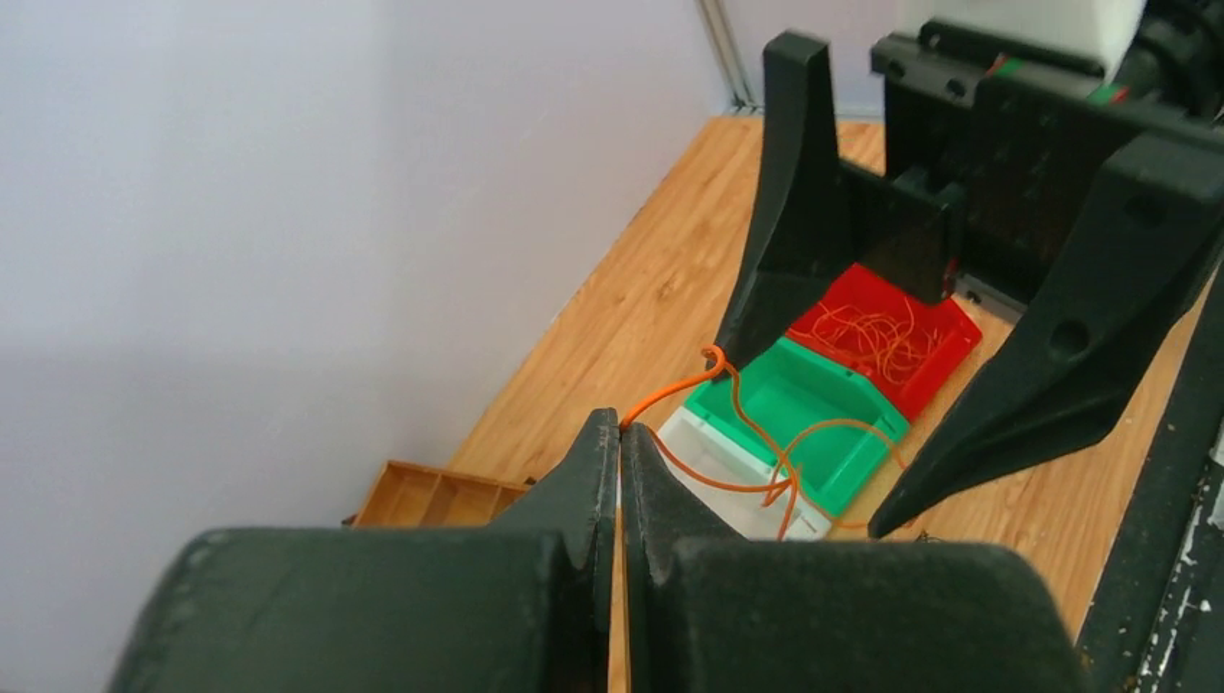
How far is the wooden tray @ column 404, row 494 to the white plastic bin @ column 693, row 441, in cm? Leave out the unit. 38
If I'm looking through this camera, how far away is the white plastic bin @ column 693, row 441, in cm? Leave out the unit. 67
